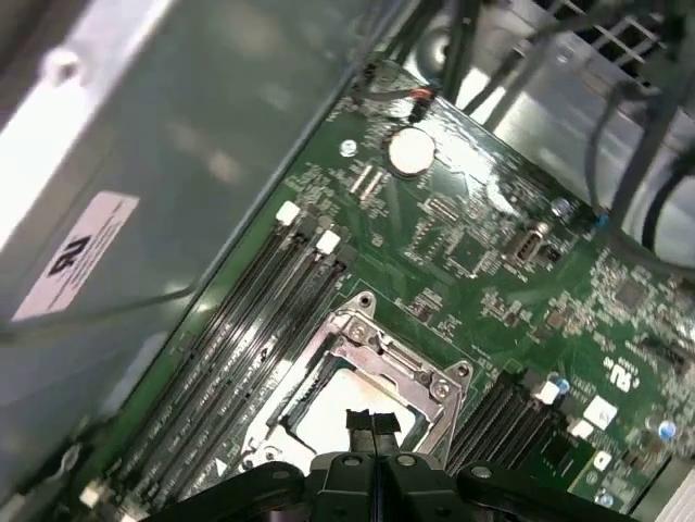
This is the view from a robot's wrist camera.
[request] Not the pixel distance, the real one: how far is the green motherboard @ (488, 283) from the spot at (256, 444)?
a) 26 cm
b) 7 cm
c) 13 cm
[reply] c
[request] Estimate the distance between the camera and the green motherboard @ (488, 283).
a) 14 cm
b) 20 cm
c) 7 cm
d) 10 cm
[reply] b
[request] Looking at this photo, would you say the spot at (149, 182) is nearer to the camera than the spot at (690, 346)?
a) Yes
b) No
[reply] a
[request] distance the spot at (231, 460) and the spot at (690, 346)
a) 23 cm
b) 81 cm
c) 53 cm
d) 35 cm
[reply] a
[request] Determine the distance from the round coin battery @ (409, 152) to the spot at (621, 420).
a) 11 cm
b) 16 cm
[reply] b
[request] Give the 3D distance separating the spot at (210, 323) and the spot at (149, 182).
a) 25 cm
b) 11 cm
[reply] b
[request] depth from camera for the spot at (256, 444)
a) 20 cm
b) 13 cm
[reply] a
